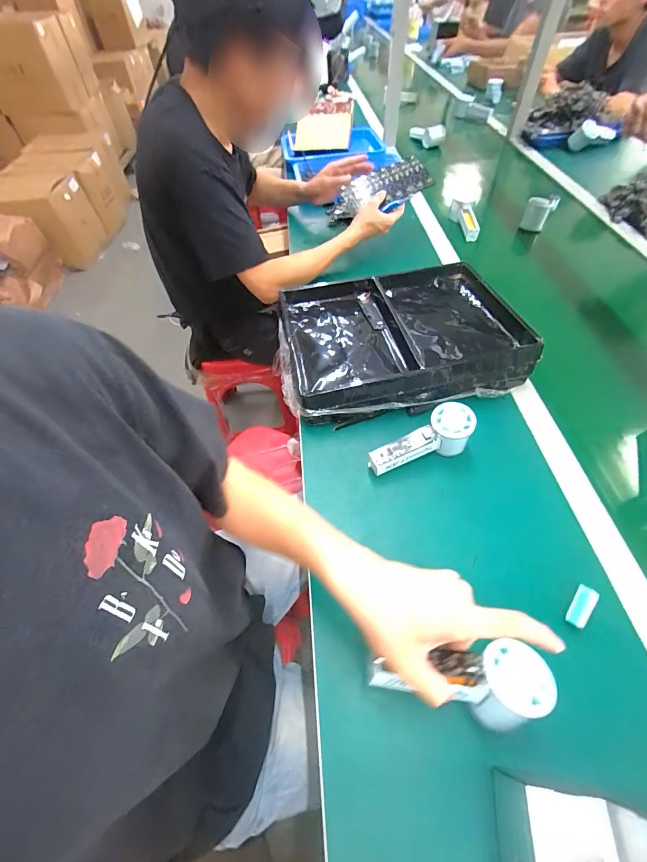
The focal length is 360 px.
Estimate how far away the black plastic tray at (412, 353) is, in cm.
63.3
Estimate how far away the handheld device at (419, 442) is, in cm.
50.7
